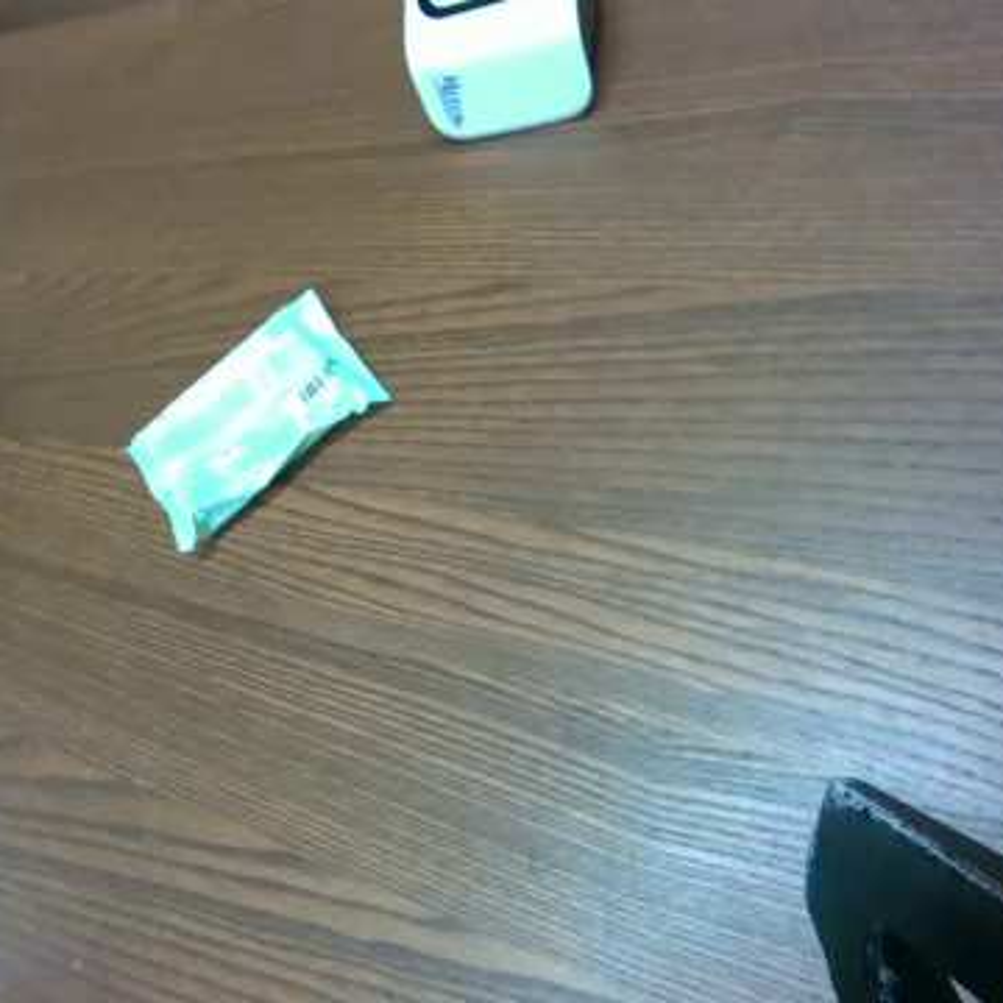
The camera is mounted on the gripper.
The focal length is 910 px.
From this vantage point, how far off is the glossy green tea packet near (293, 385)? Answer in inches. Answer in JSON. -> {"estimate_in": 18.0}
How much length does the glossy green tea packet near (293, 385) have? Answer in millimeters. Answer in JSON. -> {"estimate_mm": 128}
